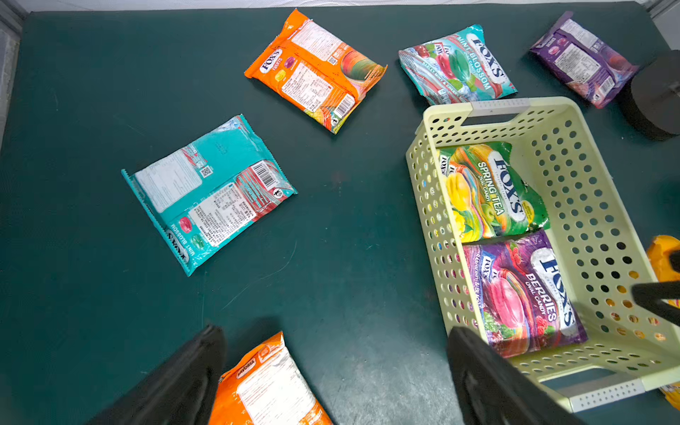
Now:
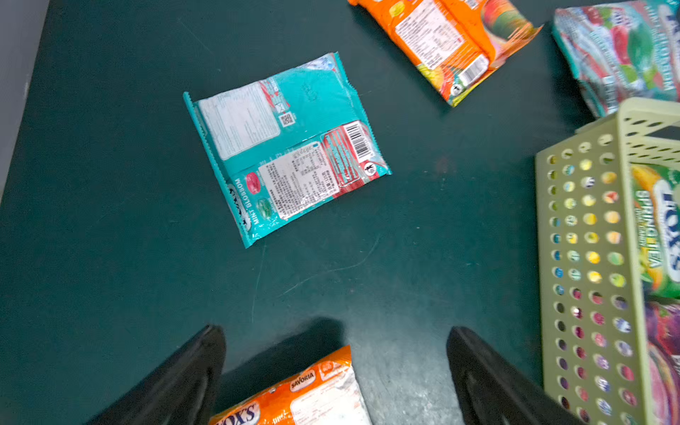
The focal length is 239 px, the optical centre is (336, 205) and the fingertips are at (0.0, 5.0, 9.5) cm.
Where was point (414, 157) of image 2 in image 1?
[314, 176]
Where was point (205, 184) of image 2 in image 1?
[147, 235]
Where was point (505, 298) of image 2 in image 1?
[402, 264]
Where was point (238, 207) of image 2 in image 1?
[177, 245]
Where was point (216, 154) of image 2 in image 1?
[153, 210]
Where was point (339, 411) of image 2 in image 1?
[278, 384]
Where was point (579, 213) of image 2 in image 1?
[428, 188]
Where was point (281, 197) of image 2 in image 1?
[209, 230]
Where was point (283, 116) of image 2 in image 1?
[202, 170]
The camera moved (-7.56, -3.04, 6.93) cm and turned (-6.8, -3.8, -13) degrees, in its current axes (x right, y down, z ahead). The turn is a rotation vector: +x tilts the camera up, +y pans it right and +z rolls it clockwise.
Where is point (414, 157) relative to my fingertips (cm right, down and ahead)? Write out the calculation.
In image 1: (314, 176)
Lens distortion: small
Without the rotation = (314, 176) rotated by (6.8, 3.8, 13) degrees = (340, 144)
Parallax in x = 340 - 414 = -74 px
Pixels from centre = 340 - 336 = 4 px
Depth = (focal length * move right - pixels from centre * move ahead) / parallax = (239 * (-7.56) - 4 * 6.93) / (-74) = (-1806.84 - 27.72) / (-74) = -1834.56 / (-74) = 24.8 cm
Right of the camera: about 8.1 cm
Down from the camera: about -4.7 cm
Offset = (right, down, depth) - fingertips = (8.1, -4.7, 24.8) - (0.0, 5.0, 9.5) = (8.1, -9.7, 15.3) cm
Is that point where the fingertips would close? no
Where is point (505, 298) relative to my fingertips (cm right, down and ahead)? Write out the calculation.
In image 1: (402, 264)
Lens distortion: small
Without the rotation = (402, 264) rotated by (6.8, 3.8, 13) degrees = (406, 251)
Parallax in x = 406 - 505 = -99 px
Pixels from centre = 406 - 336 = 70 px
Depth = (focal length * move right - pixels from centre * move ahead) / parallax = (239 * (-7.56) - 70 * 6.93) / (-99) = (-1806.84 - 485.1) / (-99) = -2291.94 / (-99) = 23.2 cm
Right of the camera: about 16.5 cm
Down from the camera: about 8.4 cm
Offset = (right, down, depth) - fingertips = (16.5, 8.4, 23.2) - (0.0, 5.0, 9.5) = (16.5, 3.4, 13.7) cm
Is that point where the fingertips would close? no
